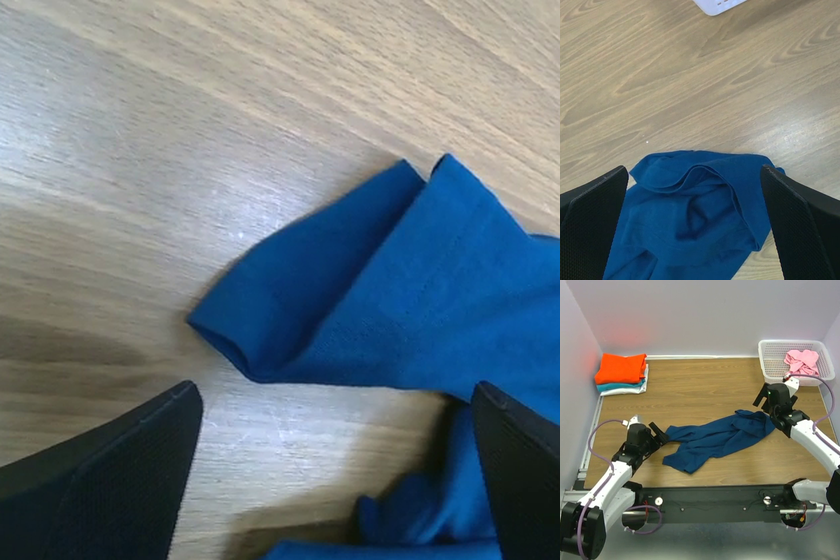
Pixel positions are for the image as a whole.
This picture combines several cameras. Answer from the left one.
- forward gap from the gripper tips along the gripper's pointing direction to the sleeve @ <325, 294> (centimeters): 4
